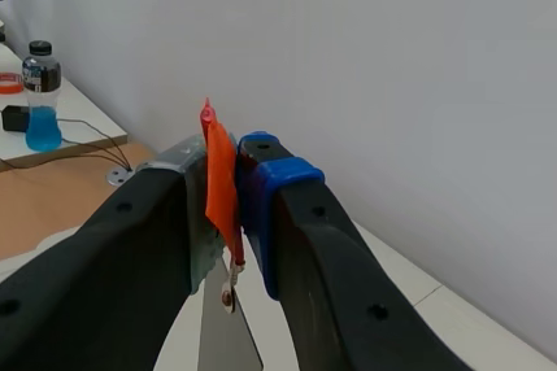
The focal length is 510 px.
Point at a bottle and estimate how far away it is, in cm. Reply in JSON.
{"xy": [42, 69], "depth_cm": 94.9}
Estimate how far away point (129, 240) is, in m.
0.08
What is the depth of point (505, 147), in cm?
56.8
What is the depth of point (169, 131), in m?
1.05
